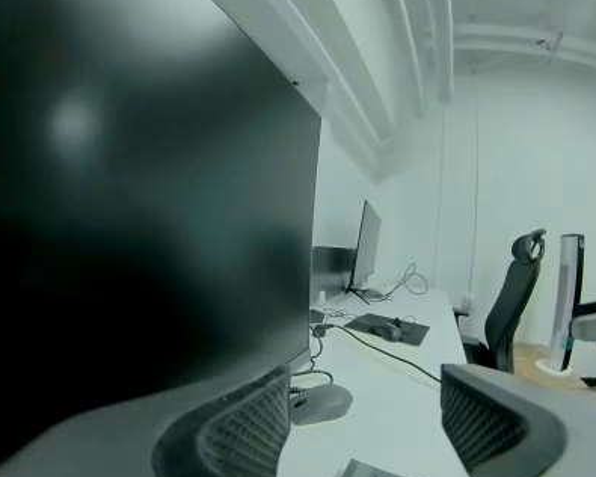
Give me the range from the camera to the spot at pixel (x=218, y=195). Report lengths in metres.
0.17
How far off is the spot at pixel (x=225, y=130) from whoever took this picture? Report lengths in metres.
0.17
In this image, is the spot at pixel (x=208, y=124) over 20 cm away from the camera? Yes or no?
No.
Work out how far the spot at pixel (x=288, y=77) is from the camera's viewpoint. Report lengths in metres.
1.03
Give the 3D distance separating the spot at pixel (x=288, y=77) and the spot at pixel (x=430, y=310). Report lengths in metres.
1.33
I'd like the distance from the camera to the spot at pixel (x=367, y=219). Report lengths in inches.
39
